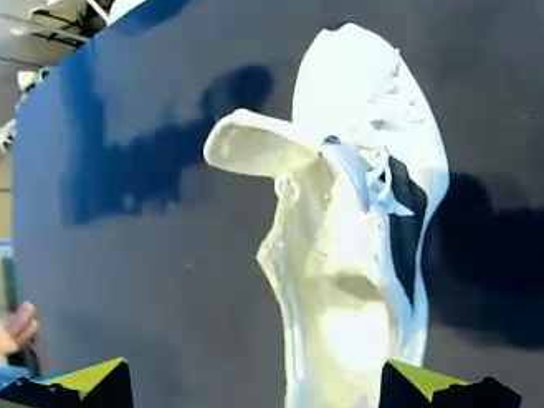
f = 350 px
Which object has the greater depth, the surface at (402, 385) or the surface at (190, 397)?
The surface at (190, 397).
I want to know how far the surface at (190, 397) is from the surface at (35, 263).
0.504 metres.
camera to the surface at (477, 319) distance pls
0.222 metres.
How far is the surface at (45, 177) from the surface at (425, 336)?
0.702 metres.
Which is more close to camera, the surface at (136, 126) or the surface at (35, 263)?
The surface at (136, 126).
